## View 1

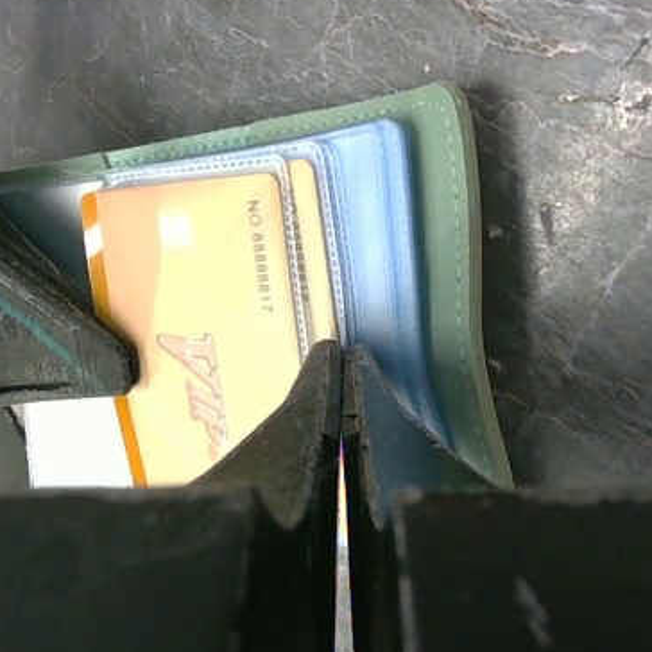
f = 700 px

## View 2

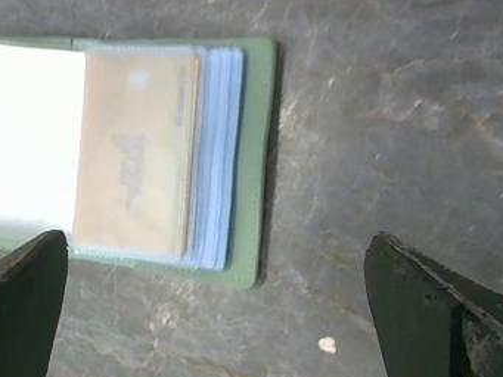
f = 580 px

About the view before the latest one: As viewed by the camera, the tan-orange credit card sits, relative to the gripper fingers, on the left.
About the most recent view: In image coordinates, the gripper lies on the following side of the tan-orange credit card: right.
